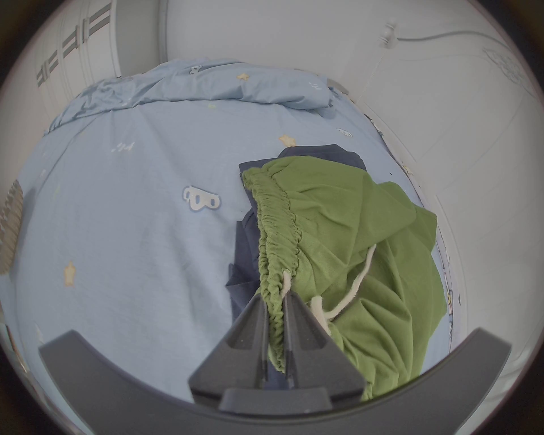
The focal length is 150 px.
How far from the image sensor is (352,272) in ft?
0.493

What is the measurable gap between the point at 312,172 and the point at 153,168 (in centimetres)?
23.4

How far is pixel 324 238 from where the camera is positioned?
0.446 feet

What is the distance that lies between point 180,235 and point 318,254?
5.85 inches

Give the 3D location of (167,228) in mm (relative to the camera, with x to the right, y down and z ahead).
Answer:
(-122, 12, 152)

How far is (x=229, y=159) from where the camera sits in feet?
0.717

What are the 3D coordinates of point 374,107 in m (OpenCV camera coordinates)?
(0.495, -0.528, 0.502)

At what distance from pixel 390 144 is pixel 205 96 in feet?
2.130

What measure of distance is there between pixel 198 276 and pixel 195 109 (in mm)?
372

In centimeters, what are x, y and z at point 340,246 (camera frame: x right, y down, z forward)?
(6.9, 2.9, 13.6)

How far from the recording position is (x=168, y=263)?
0.445ft

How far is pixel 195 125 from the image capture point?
0.823 ft

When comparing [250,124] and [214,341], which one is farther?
[250,124]

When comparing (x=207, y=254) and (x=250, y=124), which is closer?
(x=207, y=254)

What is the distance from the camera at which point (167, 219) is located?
6.15 inches

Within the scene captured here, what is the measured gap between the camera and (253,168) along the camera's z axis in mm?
172

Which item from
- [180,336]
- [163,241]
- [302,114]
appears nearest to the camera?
[180,336]

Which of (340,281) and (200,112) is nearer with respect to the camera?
(340,281)

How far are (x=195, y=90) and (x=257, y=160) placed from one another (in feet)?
1.098

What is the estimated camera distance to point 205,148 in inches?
8.74

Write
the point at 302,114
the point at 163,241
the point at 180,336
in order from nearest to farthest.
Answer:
the point at 180,336 → the point at 163,241 → the point at 302,114

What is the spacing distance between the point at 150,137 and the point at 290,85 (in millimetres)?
386

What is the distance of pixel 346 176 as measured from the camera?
0.162m
